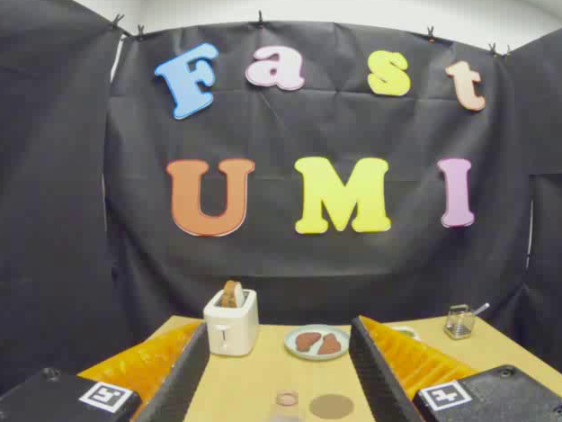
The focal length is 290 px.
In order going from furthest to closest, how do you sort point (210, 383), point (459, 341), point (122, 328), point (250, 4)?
point (250, 4) → point (122, 328) → point (459, 341) → point (210, 383)

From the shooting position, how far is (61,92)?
75.2cm

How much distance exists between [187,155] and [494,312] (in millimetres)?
1546

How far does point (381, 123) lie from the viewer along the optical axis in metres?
1.060

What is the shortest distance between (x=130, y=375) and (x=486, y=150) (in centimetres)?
141.0

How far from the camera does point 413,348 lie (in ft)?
0.344

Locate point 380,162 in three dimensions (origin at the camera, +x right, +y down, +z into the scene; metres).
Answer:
(0.376, -0.210, 1.054)

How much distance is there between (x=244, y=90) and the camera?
1.057 meters

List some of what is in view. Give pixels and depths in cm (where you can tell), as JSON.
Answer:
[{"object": "pale plate", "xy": [316, 344], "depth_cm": 78.8}, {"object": "small glass cup", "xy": [459, 320]}, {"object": "round brown coaster", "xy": [330, 406], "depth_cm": 49.0}, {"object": "wooden table", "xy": [235, 417], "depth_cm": 44.3}, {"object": "white toaster", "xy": [230, 322], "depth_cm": 71.6}]

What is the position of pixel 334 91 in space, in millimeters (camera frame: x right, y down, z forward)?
(212, -539, 1059)

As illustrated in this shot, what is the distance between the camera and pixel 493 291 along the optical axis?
1029 mm

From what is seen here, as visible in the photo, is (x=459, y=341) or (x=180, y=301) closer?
(x=459, y=341)

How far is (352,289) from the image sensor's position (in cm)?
102.1

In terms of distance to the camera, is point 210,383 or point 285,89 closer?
point 210,383

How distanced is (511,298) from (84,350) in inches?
71.57

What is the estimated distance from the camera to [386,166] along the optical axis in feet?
3.458

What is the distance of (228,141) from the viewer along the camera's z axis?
1047mm

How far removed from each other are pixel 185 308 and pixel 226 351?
36.2cm
